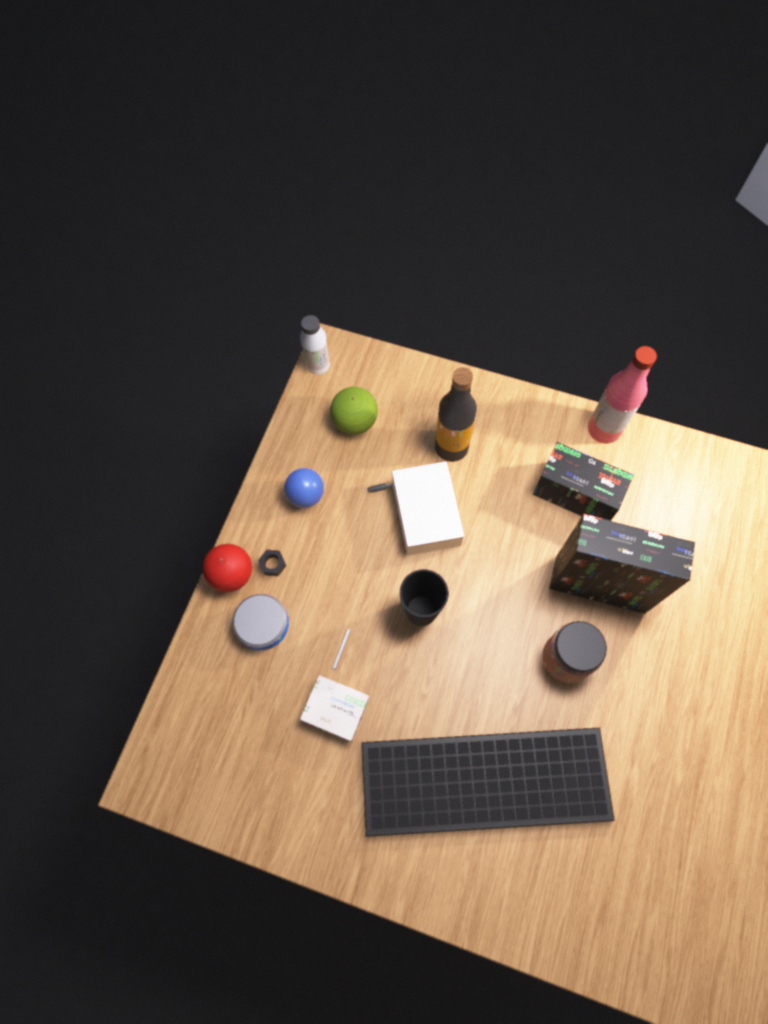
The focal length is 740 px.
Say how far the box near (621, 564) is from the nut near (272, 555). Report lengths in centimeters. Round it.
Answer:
55 cm
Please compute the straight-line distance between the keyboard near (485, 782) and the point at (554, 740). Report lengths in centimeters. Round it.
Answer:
12 cm
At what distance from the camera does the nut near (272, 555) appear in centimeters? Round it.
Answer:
122 cm
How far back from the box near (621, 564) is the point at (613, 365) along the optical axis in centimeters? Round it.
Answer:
127 cm
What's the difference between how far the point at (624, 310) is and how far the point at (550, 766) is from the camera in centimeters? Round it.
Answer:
127 cm
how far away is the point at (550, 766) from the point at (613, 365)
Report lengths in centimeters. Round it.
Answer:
153 cm
